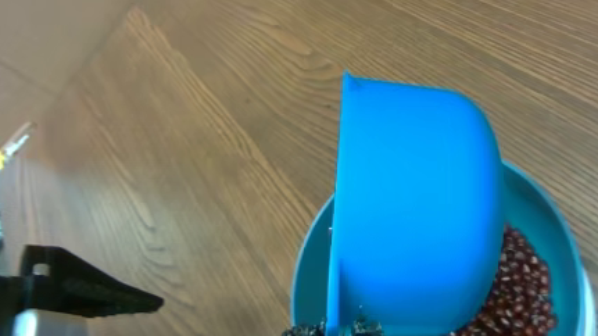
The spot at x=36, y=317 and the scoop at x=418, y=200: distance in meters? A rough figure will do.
0.16
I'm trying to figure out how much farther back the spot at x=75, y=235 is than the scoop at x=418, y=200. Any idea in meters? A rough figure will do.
0.57
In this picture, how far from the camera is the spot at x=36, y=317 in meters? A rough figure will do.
0.18
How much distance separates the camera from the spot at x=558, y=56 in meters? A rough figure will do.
0.35
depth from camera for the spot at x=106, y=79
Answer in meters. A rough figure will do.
0.81
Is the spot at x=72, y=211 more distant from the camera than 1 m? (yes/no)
no
